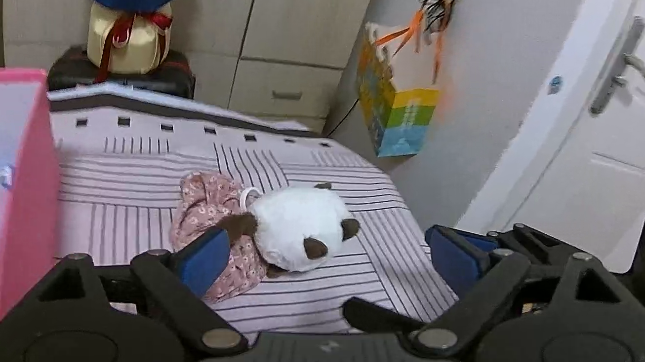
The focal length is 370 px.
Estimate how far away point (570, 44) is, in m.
0.497
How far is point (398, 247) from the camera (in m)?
0.372
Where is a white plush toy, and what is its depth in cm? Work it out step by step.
Pixel: (299, 228)
Opposite edges: (264, 195), (325, 259)
Span in pixels = √((325 - 264)² + (259 - 195)²) = 88 px
True span ≈ 6.7 cm
Depth = focal length × true span / span in pixels = 370 × 6.7 / 88 = 28.2 cm
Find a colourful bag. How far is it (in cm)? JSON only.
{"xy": [398, 67], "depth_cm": 71.1}
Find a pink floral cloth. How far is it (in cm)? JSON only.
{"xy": [212, 196], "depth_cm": 28.2}
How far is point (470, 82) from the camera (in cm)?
69.3
